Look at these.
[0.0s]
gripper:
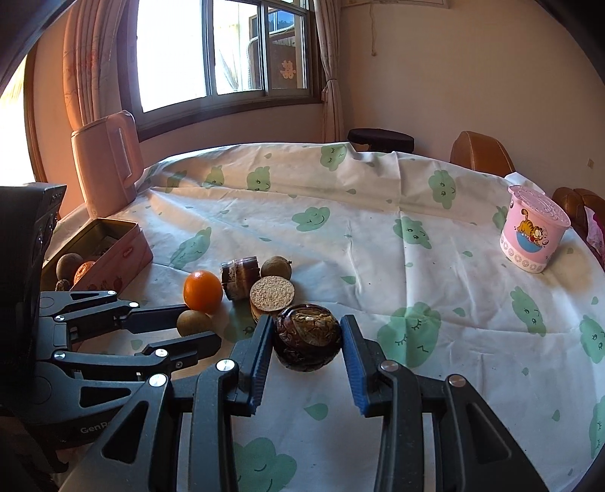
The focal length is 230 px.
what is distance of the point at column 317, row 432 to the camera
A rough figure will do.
4 in.
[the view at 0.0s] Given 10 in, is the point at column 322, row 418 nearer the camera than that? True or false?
True.
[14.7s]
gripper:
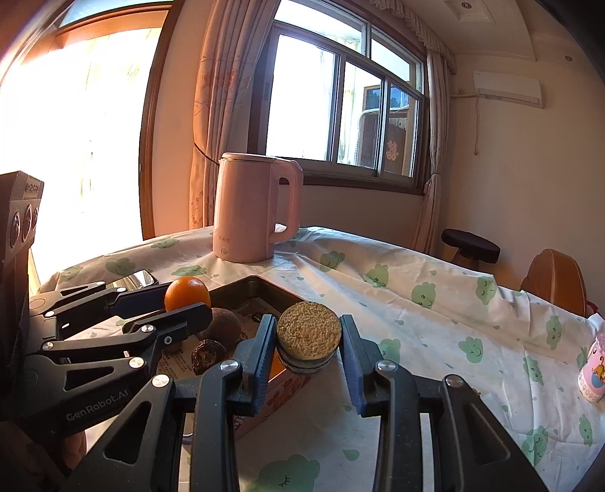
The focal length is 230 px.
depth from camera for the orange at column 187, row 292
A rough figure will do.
5 in.
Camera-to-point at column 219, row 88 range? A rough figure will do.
30 in.
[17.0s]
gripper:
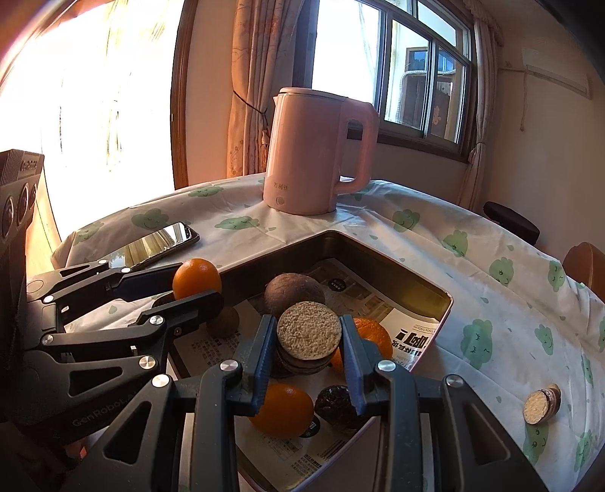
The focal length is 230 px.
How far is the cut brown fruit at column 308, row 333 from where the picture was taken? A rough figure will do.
4 in.
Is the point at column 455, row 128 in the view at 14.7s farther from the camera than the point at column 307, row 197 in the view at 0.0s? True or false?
True.
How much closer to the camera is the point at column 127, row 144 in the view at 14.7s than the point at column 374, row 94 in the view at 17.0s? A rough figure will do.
15 in.
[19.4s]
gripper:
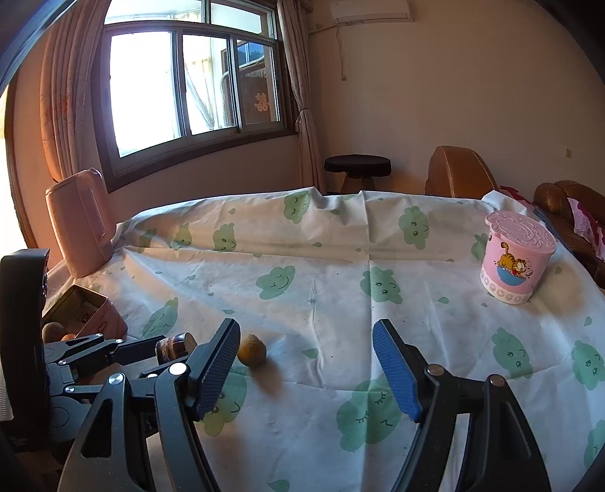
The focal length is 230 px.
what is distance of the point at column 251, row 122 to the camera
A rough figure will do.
68 in.
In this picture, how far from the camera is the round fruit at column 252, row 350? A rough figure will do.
7 in.
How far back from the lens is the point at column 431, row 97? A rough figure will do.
60 in.
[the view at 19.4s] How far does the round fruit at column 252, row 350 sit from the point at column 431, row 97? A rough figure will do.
95 in.
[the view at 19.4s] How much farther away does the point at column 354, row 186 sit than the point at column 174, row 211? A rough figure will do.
62 in.
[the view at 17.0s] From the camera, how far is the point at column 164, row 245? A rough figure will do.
11 in.
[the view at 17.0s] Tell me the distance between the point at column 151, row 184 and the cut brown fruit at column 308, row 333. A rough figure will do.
44 in.
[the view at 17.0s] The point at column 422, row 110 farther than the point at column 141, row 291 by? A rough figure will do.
48 in.
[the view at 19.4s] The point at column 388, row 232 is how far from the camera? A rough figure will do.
12 in.
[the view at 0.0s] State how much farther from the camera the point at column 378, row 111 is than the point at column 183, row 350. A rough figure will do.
72 in.
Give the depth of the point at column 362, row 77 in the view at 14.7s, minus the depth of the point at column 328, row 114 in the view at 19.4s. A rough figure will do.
-29 in.
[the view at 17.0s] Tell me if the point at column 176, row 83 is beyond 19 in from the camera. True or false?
True.
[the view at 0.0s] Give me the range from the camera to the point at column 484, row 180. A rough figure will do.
11 in.
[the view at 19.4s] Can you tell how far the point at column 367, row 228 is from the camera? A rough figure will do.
12 in.
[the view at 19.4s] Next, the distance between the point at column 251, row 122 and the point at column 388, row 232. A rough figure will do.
75 in.
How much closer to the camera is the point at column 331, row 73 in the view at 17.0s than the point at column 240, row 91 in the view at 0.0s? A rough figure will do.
14 in.
